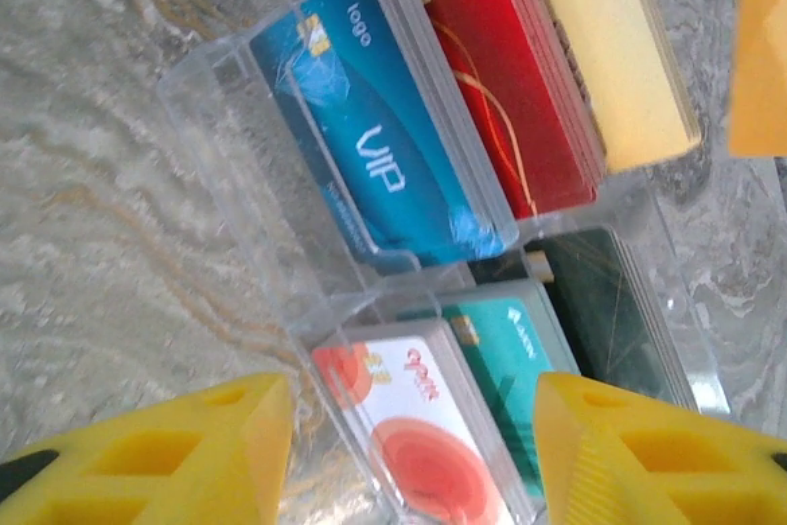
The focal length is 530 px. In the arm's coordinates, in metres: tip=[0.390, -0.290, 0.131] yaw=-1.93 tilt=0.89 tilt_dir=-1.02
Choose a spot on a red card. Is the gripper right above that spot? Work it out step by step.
Red card: at (498, 70)
Going straight down, the gripper lands at: (213, 359)
Offset right in the picture ≈ 0.049 m
Offset up in the picture ≈ 0.087 m
Picture right, in the arm's axes = (cos(yaw), sin(yaw)) = (cos(-1.93), sin(-1.93)) = (-0.352, -0.936)
Picture up, in the arm's axes = (-sin(yaw), cos(yaw)) = (0.936, -0.352)
Move = offset right × picture right + offset up × picture up = 0.049 × (-0.352, -0.936) + 0.087 × (0.936, -0.352) = (0.064, -0.076) m
Target = tip + move = (0.390, -0.290) + (0.064, -0.076) = (0.454, -0.366) m
Distance to move = √(0.064² + (-0.076)²) = 0.099 m
Lined up (within 0.02 m)? 0.099 ≥ 0.02, so no
